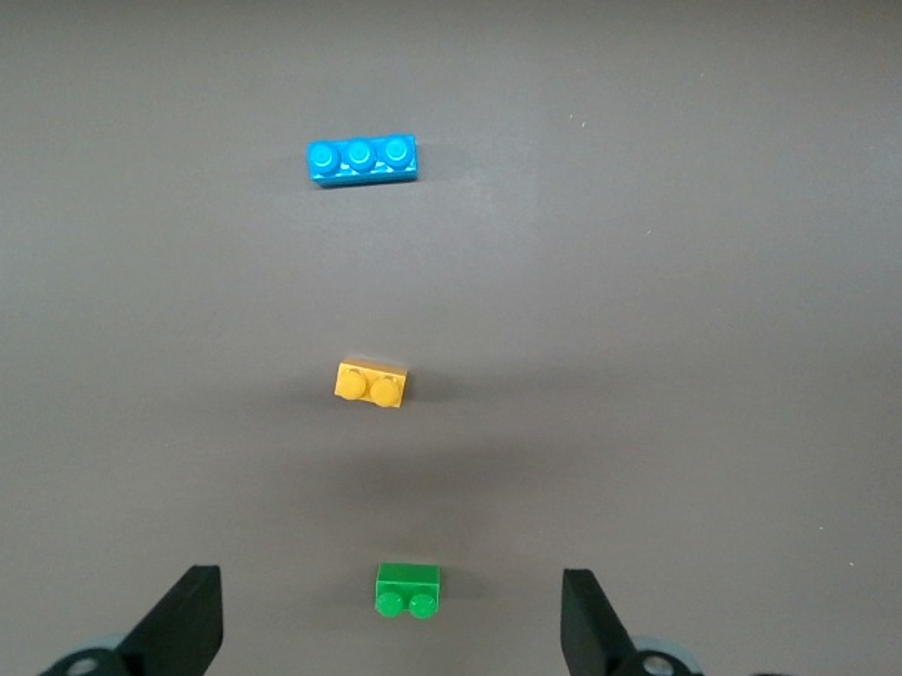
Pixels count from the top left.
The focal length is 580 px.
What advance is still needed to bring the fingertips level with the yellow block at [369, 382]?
37.0 centimeters

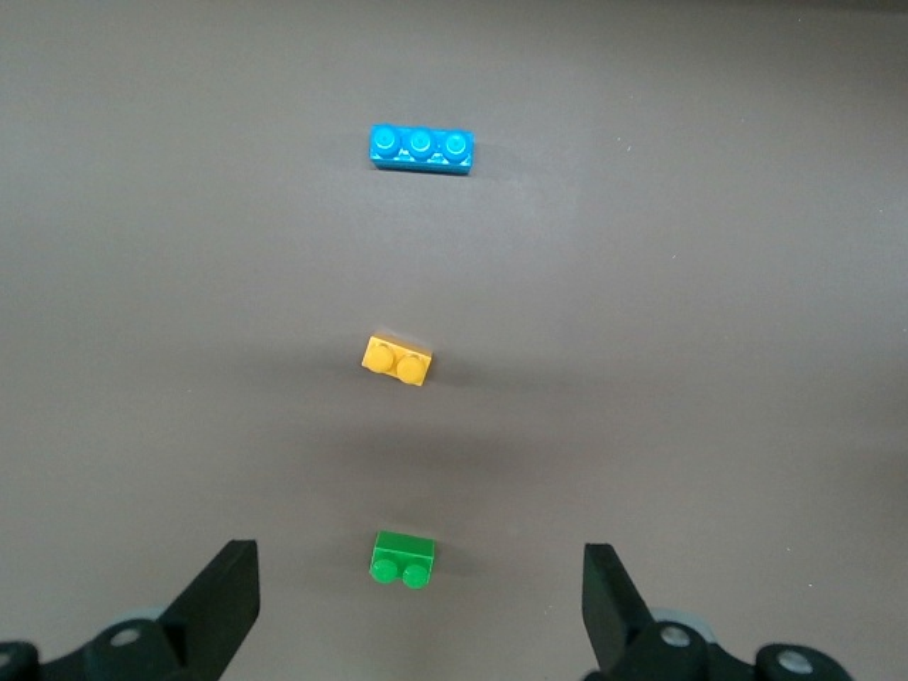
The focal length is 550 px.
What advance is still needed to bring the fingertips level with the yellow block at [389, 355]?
36.7 centimeters

